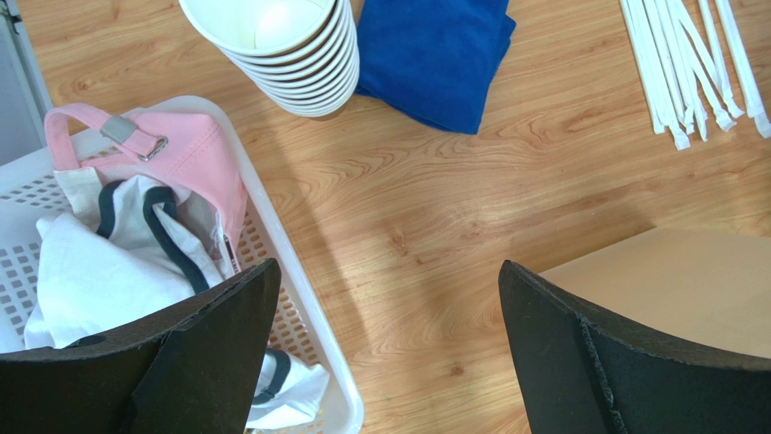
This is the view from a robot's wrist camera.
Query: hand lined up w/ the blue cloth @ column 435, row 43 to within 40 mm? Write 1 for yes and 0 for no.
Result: 0
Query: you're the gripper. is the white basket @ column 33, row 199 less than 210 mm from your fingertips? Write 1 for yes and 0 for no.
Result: 0
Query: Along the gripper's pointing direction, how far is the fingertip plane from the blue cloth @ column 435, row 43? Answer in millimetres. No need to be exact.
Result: about 334 mm
